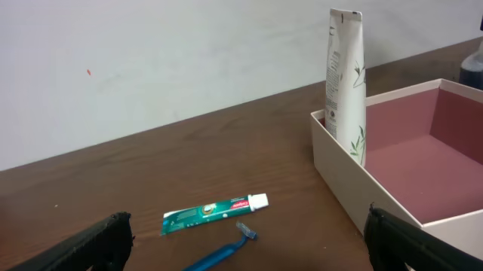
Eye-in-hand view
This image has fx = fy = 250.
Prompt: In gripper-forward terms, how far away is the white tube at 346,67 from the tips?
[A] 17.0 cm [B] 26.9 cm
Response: [A] 17.0 cm

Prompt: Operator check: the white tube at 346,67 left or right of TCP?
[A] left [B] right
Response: [B] right

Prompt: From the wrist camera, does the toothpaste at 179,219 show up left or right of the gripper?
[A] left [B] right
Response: [A] left

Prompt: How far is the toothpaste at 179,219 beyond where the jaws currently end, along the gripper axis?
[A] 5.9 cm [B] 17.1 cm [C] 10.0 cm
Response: [B] 17.1 cm

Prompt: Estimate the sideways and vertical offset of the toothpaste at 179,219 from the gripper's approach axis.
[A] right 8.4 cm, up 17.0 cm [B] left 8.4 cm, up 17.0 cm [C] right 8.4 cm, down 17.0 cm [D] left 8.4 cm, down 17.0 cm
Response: [D] left 8.4 cm, down 17.0 cm

